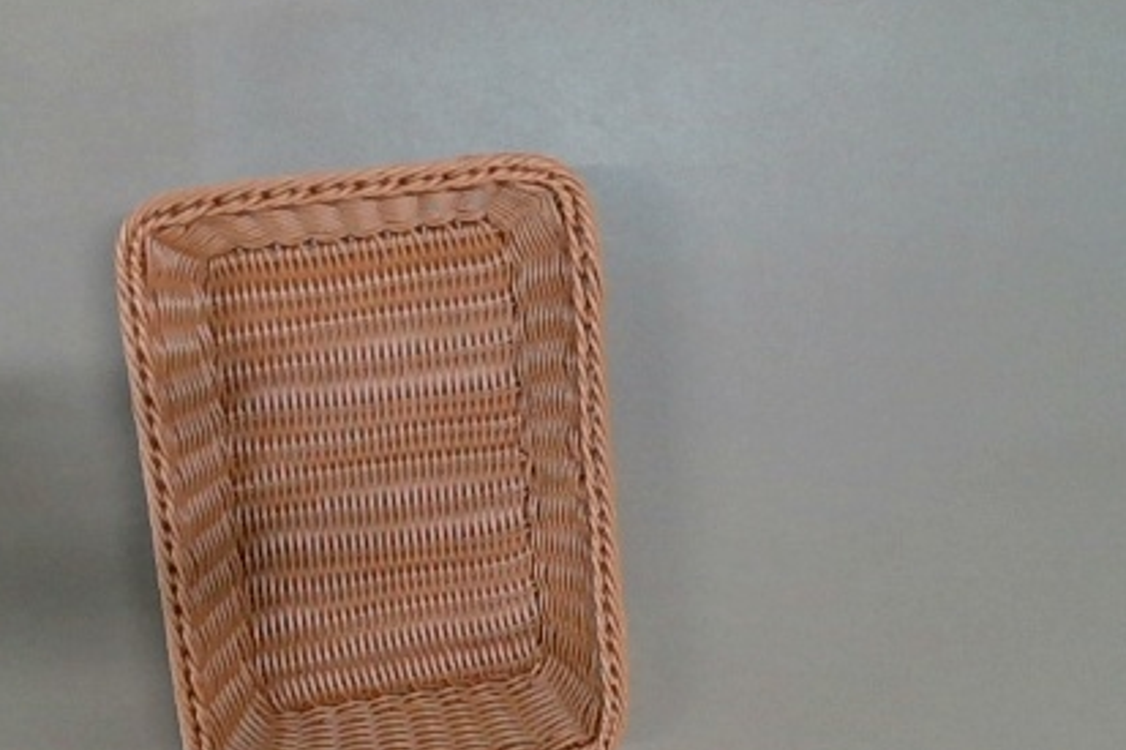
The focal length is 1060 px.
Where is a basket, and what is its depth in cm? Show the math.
Pixel: (366, 355)
Opposite edges: (151, 512), (606, 455)
Span in pixels = √((606 - 151)² + (512 - 455)²) = 459 px
True span ≈ 24.1 cm
Depth = focal length · true span / span in pixels = 1060 · 24.1 / 459 = 55.7 cm
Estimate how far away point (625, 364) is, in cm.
61.1
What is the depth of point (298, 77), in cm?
57.8
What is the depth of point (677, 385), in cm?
61.4
